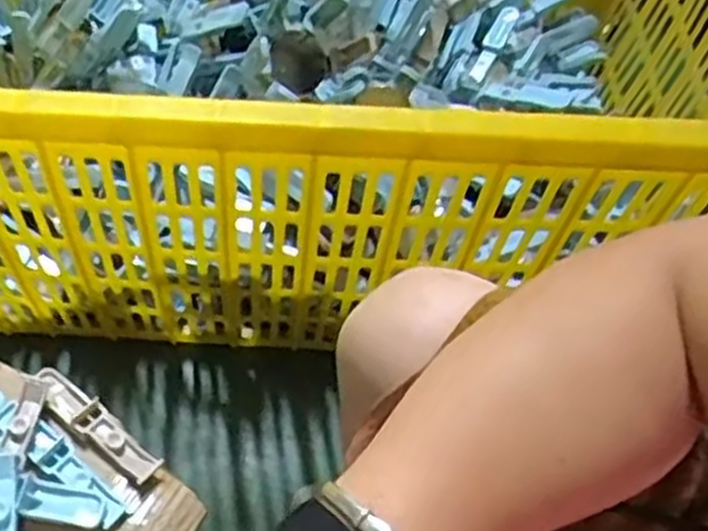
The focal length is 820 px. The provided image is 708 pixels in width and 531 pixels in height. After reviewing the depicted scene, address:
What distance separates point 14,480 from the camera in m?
0.43

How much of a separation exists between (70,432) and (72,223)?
24.7 centimetres

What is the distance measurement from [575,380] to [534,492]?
0.150 feet

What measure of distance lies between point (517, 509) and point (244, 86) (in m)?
0.61

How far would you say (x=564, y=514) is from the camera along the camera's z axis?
32.1 cm

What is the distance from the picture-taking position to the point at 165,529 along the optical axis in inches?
17.60

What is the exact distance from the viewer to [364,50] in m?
0.77

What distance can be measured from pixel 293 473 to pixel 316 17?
17.50 inches

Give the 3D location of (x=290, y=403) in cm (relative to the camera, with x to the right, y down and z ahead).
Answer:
(-6.8, 14.7, 85.6)

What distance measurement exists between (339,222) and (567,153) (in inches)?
7.19

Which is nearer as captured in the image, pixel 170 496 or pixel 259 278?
pixel 170 496

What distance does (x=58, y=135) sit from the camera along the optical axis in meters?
0.52

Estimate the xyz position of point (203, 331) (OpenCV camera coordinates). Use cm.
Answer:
(-16.0, 6.9, 84.9)

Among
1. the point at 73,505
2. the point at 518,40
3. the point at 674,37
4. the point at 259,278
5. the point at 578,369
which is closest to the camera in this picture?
the point at 578,369

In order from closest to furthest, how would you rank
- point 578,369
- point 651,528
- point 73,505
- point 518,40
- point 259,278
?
point 578,369
point 651,528
point 73,505
point 259,278
point 518,40

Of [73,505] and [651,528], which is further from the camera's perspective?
[73,505]

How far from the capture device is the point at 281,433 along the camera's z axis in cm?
83.7

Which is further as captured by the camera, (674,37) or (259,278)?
(674,37)

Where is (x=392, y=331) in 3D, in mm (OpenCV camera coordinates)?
(17, 31, 390)

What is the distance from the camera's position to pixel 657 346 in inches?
12.34

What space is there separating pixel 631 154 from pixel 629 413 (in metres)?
0.27

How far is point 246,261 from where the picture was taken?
710 millimetres

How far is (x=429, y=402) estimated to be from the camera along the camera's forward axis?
12.87 inches
